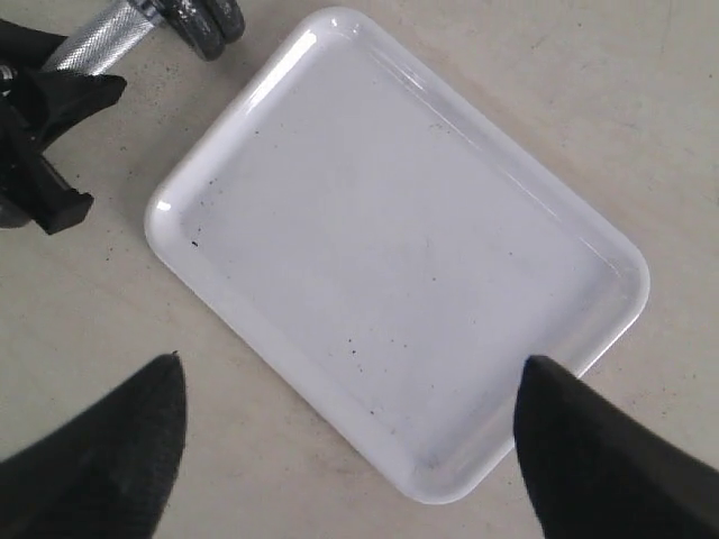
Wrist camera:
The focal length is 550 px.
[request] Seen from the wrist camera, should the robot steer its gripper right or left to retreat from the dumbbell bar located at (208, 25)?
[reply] right
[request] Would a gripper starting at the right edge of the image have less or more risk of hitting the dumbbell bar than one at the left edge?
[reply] less
